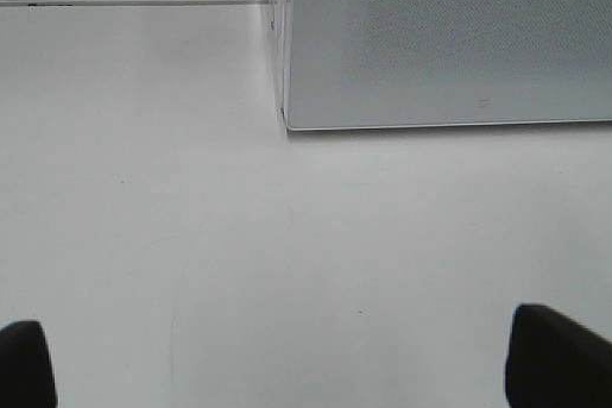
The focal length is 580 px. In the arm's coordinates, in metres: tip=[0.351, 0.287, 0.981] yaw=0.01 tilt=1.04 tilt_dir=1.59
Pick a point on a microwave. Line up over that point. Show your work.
Microwave: pixel (377, 50)
Where the gripper would land: below the picture
Offset right in the picture ≈ 0.081 m
Offset up in the picture ≈ 0.371 m
Picture right, in the arm's axes = (cos(yaw), sin(yaw)) = (cos(0.01), sin(0.01)) = (1.000, 0.010)
Picture up, in the arm's axes = (-sin(yaw), cos(yaw)) = (-0.010, 1.000)
Move = offset right * picture right + offset up * picture up = 0.081 * (1.000, 0.010) + 0.371 * (-0.010, 1.000) = (0.077, 0.372) m
Goal = tip + move = (0.351, 0.287) + (0.077, 0.372) = (0.428, 0.659) m
Distance to move = sqrt(0.077^2 + 0.372^2) = 0.380 m
Lined up already (within 0.02 m)? 0.380 >= 0.02, so no
